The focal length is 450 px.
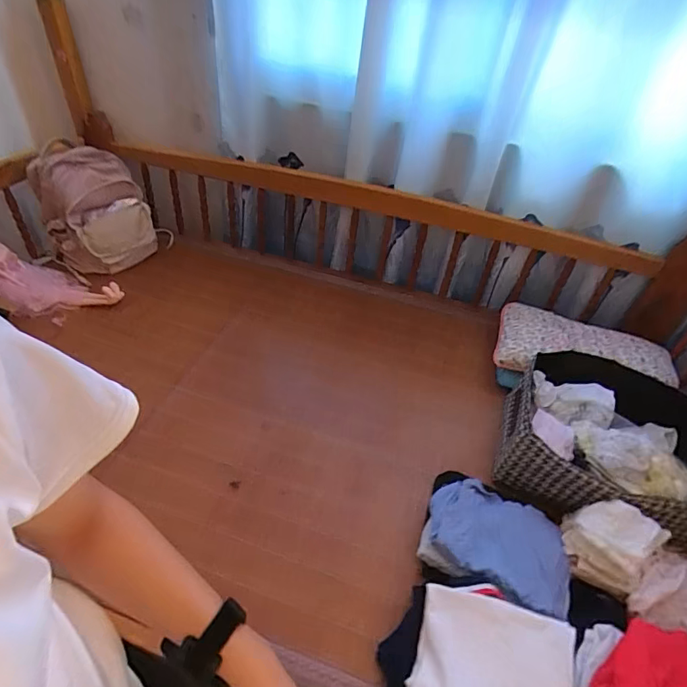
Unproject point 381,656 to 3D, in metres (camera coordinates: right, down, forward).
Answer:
(0.065, 0.530, 0.763)

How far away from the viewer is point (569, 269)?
1.361 meters

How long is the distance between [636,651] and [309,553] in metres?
0.554

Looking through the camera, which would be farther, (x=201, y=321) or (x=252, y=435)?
(x=201, y=321)

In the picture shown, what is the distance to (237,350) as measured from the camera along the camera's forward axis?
1.289 metres

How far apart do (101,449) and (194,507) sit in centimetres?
73.8

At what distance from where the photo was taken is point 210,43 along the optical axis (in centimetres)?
127.4

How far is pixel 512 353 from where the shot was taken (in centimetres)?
121.1

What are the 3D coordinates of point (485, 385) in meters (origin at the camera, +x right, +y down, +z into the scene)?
(0.402, 0.120, 1.278)

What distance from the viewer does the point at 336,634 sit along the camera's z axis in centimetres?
79.4

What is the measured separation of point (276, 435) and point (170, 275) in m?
0.723

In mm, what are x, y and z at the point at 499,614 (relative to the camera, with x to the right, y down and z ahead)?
(245, 425, 707)

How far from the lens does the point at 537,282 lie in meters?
1.427

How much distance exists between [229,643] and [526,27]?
135.6cm

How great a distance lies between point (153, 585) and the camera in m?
0.367

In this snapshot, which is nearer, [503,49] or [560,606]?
[560,606]

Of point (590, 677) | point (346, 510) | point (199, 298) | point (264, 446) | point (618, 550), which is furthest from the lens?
point (199, 298)

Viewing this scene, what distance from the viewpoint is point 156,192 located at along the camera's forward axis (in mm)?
1611

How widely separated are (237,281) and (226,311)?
0.141m

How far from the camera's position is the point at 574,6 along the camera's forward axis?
1041mm

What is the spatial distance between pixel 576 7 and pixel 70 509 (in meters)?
1.368

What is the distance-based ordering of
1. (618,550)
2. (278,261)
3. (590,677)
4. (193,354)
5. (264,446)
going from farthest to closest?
1. (278,261)
2. (193,354)
3. (264,446)
4. (618,550)
5. (590,677)
